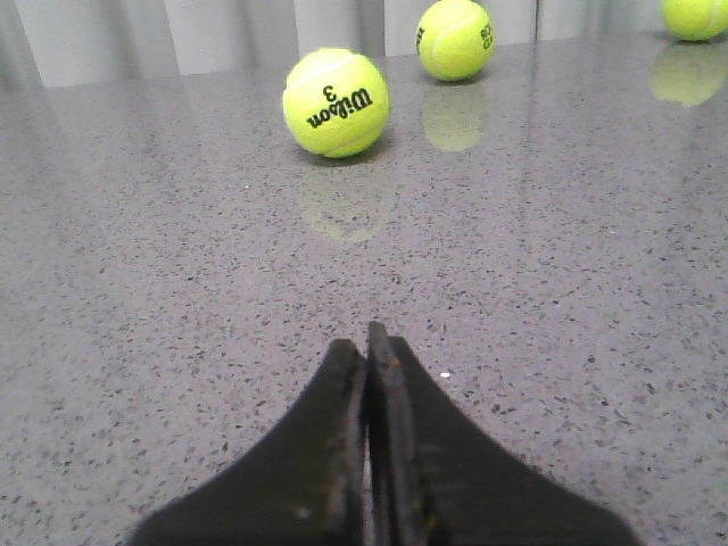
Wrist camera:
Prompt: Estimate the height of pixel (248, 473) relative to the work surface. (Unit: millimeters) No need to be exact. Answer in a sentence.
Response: Measured up from the work surface, pixel (248, 473) is at 80 millimeters.

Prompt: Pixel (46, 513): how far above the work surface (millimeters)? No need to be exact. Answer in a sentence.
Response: Pixel (46, 513) is 0 millimeters above the work surface.

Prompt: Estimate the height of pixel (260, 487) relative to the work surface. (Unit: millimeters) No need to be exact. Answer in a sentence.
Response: Pixel (260, 487) is 82 millimeters above the work surface.

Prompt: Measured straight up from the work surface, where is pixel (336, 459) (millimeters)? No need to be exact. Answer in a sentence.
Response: Relative to the work surface, the height of pixel (336, 459) is 78 millimeters.

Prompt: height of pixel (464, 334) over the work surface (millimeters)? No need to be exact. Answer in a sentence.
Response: Relative to the work surface, the height of pixel (464, 334) is 0 millimeters.

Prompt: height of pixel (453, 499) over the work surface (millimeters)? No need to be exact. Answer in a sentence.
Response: Measured up from the work surface, pixel (453, 499) is at 80 millimeters.

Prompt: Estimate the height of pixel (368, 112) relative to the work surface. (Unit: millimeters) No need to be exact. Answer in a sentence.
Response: Pixel (368, 112) is 33 millimeters above the work surface.

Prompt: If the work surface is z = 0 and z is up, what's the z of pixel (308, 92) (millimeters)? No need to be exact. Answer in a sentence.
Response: Relative to the work surface, the height of pixel (308, 92) is 48 millimeters.

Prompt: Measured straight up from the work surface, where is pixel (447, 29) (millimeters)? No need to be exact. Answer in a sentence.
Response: Measured up from the work surface, pixel (447, 29) is at 47 millimeters.

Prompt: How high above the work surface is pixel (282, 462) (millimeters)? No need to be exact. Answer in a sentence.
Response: Measured up from the work surface, pixel (282, 462) is at 79 millimeters.

